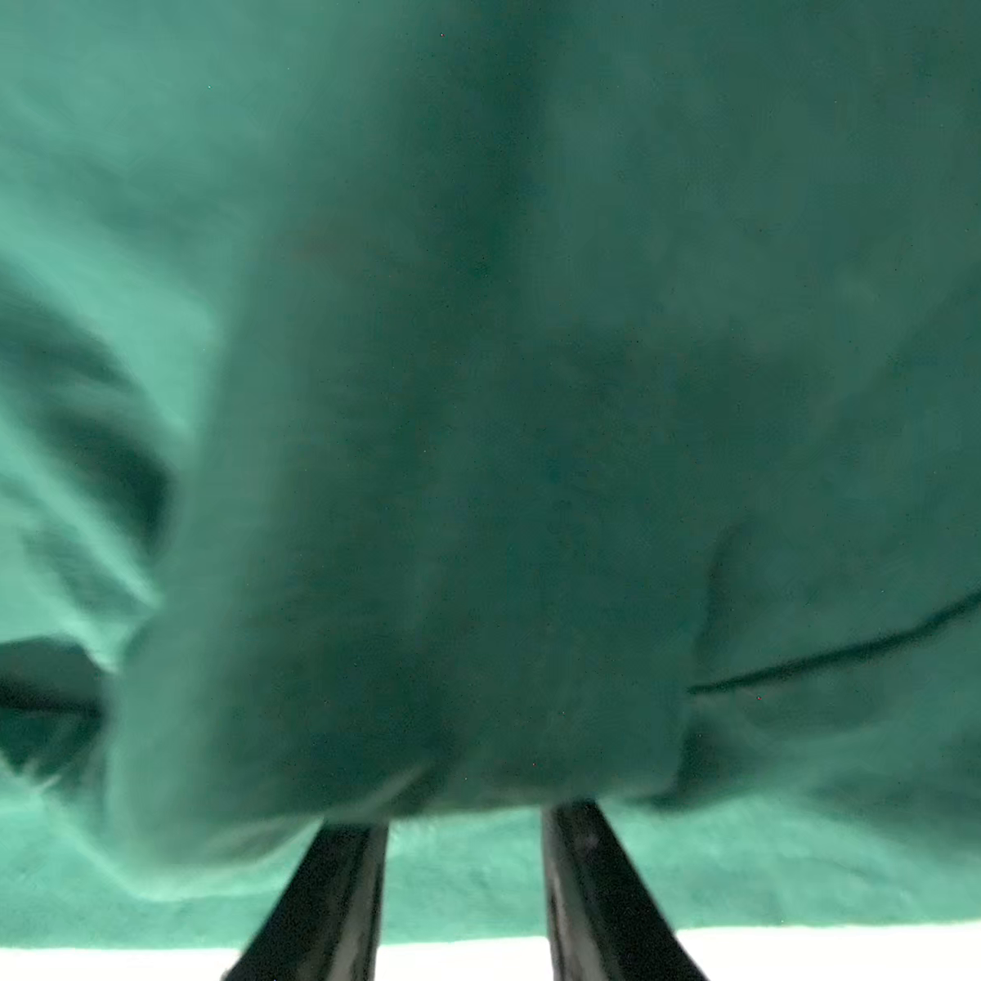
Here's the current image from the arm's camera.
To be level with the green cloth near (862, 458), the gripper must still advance 1.1 cm.
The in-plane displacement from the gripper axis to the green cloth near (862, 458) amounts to 5.9 cm to the right and 5.4 cm up.
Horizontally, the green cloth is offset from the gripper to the right.
